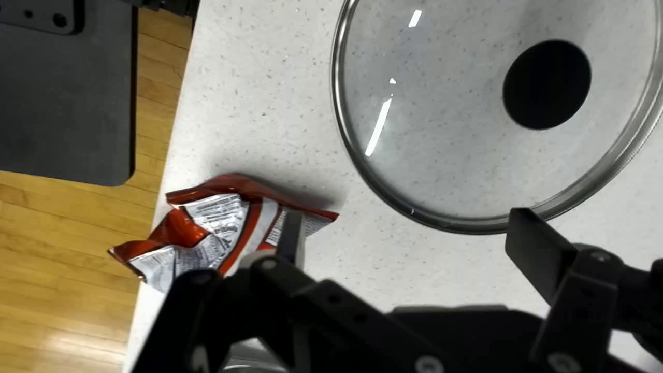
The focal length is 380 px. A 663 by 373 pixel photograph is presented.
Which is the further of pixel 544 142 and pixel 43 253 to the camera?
pixel 43 253

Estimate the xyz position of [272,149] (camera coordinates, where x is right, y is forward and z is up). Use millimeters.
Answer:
(-53, 316, 27)

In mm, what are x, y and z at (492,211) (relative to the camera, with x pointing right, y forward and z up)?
(146, 352, -27)

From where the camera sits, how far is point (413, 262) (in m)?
0.367

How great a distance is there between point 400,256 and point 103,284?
54.71 inches

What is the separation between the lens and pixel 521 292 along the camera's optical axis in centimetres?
39.0

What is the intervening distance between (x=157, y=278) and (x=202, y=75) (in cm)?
16.2

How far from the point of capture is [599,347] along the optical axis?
0.236ft

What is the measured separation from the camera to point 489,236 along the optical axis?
0.363 m

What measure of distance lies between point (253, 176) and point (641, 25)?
1.104 ft

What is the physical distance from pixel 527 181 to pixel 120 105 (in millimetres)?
398

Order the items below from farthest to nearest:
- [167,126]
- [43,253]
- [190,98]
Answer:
[43,253]
[167,126]
[190,98]

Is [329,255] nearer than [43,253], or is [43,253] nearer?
[329,255]

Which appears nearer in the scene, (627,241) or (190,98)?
(190,98)

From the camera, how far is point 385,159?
326 mm

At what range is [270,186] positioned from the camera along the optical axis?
0.327 m

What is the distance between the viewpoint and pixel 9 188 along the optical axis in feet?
3.963

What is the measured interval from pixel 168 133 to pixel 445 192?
41.13 inches

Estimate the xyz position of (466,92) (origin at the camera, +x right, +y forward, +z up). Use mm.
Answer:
(107, 309, 73)

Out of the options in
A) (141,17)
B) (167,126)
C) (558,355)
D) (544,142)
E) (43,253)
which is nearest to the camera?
(558,355)

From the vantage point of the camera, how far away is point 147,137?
1.172 meters

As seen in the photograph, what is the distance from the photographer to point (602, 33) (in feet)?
0.985

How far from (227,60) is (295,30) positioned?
0.056m
